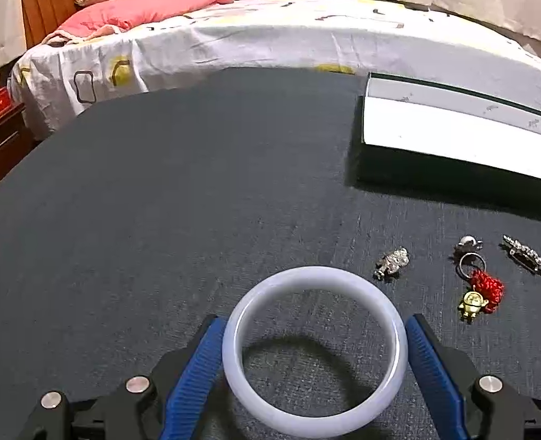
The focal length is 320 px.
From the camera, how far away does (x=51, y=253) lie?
0.21 meters

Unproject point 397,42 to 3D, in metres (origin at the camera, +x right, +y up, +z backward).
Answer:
(0.229, 0.349, -0.517)

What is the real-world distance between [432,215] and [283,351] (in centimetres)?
14.9

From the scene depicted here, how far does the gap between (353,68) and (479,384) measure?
0.61 m

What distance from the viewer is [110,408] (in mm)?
64

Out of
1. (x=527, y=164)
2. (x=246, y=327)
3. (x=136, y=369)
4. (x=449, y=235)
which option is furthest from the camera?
(x=527, y=164)

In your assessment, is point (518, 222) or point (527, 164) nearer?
point (518, 222)

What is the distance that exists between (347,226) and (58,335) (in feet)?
0.67

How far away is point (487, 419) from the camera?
5.2 centimetres

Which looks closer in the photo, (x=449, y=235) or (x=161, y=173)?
(x=449, y=235)

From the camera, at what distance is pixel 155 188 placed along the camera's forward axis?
0.26 meters

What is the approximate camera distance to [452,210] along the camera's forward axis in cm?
21.9

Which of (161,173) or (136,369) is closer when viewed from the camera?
(136,369)

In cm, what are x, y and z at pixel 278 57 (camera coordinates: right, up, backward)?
(0.7, 33.4, -60.5)

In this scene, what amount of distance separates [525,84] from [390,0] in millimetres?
1456

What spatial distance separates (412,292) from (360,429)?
8.6 centimetres

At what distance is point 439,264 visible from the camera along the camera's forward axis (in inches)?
7.17

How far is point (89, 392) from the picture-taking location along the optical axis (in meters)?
0.13

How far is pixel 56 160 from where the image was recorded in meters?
0.34

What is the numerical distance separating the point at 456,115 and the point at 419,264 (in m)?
0.28

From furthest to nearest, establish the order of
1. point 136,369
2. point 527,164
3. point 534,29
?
point 534,29 → point 527,164 → point 136,369

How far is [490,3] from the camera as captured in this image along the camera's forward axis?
3.917 feet

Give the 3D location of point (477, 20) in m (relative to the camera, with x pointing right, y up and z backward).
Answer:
(1.123, 1.194, -1.304)
